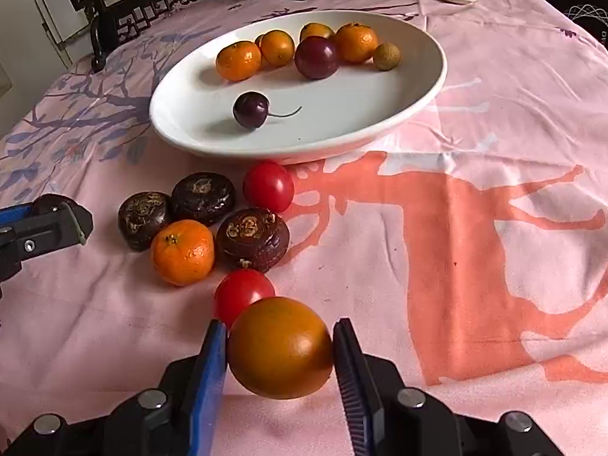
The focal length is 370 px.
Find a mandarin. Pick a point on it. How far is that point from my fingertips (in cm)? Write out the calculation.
Where the fingertips would meet: pixel (286, 338), depth ≈ 12.9 cm
Mandarin: pixel (181, 252), depth ≈ 19.1 cm
Forward = object depth - fingertip depth = 19.1 - 12.9 = 6.2 cm
Right of the fingertips ≈ -5.5 cm
Down from the fingertips ≈ -2.9 cm
Distance = sqrt(forward^2 + right^2 + down^2) = sqrt(6.2^2 + (-5.5)^2 + (-2.9)^2) = 8.8 cm
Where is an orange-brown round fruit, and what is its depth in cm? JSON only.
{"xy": [279, 348], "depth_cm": 11.0}
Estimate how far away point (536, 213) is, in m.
0.179
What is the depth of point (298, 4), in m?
0.484
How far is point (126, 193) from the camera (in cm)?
27.7
